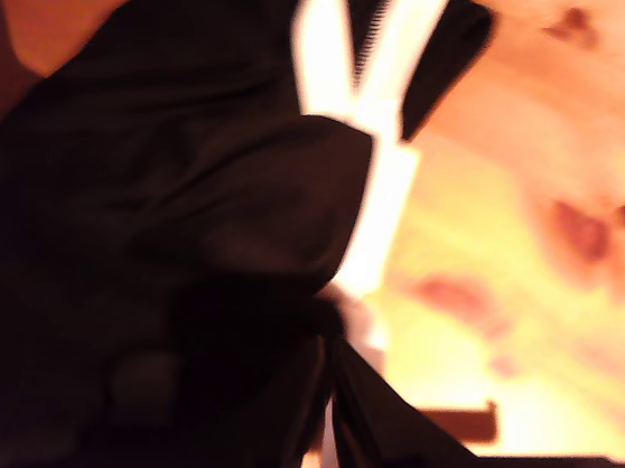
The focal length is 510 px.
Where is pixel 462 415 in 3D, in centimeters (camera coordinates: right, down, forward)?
(7.5, 9.1, 25.3)

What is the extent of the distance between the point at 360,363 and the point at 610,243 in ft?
0.72

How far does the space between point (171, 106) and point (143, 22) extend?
67 mm

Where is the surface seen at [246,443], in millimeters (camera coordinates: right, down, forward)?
(-10, 33, 80)

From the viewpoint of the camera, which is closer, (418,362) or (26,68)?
(418,362)

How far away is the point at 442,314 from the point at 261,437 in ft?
0.67

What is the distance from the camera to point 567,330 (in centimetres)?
26.1

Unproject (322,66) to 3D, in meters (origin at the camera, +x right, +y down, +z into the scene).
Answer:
(0.006, -0.097, 0.298)

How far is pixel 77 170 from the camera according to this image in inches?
11.57

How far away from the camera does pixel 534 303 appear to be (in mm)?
267

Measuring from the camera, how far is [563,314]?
10.38 inches

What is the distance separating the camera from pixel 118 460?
57 mm

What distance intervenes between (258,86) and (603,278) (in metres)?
0.22

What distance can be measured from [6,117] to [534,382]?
337 millimetres

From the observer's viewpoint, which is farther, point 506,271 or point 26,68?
point 26,68

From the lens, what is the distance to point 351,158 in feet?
0.92

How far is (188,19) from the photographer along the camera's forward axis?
32.3 centimetres

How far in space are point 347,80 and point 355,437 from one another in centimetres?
24.0

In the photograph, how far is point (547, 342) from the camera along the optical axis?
26.0cm

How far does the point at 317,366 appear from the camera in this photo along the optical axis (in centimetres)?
11.0
